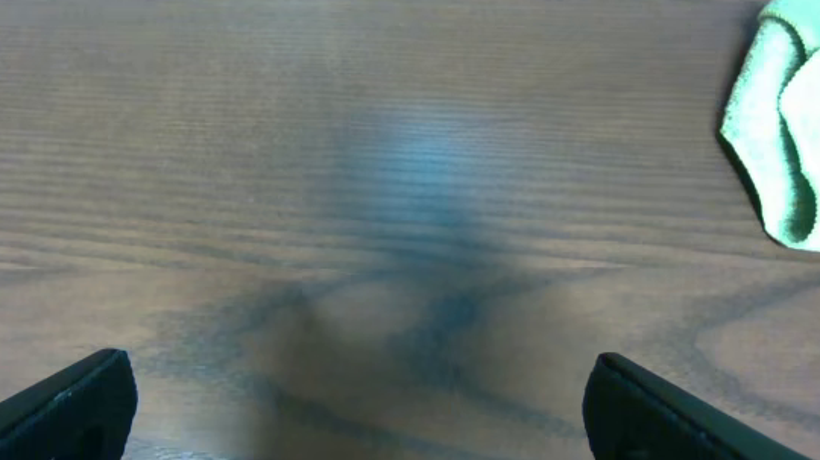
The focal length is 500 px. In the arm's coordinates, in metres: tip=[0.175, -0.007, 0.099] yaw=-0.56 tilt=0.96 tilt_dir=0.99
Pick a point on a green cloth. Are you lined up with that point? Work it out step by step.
Green cloth: at (781, 111)
Going straight down, the gripper lands at: (342, 425)
Gap right in the image ≈ 0.230 m
Gap up in the image ≈ 0.151 m
Image right, in the arm's axes = (cos(yaw), sin(yaw)) = (cos(-0.56), sin(-0.56)) = (0.847, -0.531)
Image up, in the arm's axes = (-sin(yaw), cos(yaw)) = (0.531, 0.847)
Move = gap right * image right + gap up * image up = 0.230 * (0.847, -0.531) + 0.151 * (0.531, 0.847) = (0.275, 0.006) m
New position = tip + move = (0.175, -0.007) + (0.275, 0.006) = (0.450, -0.001) m
Distance to move = sqrt(0.275^2 + 0.006^2) = 0.275 m
Lined up (within 0.02 m)? 0.275 >= 0.02, so no
